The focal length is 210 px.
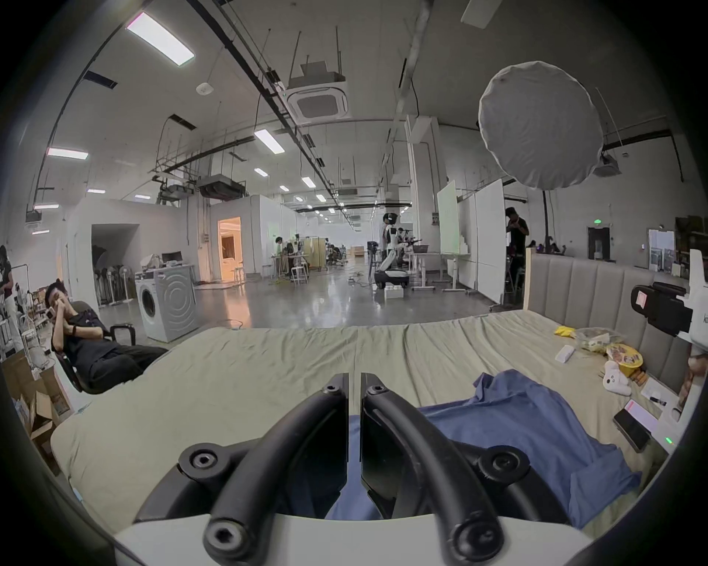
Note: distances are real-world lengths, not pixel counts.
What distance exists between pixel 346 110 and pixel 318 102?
540 mm

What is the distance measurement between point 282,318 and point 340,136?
20.085 feet

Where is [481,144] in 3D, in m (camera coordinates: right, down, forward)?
(4.472, -4.909, 5.409)

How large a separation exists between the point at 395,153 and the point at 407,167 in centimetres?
63.4

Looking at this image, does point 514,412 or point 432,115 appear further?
point 432,115

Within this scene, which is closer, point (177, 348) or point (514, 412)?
point (514, 412)

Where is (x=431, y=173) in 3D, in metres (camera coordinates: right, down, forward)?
(2.278, -3.277, 5.409)

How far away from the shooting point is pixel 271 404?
1.579ft

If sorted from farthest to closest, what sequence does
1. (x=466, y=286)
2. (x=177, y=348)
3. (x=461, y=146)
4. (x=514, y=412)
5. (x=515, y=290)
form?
(x=461, y=146), (x=466, y=286), (x=515, y=290), (x=177, y=348), (x=514, y=412)

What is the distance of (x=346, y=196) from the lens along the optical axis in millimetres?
7384

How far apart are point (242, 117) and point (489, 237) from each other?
5796mm

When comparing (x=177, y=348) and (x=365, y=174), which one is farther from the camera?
(x=365, y=174)

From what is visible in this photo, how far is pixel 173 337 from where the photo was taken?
5.784 feet

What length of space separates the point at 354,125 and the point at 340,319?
19.791ft

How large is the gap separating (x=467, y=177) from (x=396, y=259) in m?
4.461

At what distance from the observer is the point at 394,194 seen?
22.803 ft

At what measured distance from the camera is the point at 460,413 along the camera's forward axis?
1.343ft

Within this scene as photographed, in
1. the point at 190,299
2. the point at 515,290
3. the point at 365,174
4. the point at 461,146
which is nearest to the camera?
the point at 190,299

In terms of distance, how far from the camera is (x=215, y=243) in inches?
253.27

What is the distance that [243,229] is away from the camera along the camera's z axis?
650.4 centimetres

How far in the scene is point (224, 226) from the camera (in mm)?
6556

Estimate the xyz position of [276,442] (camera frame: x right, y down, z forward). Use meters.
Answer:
(-0.025, 0.051, 0.052)

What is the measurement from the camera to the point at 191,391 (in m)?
0.478
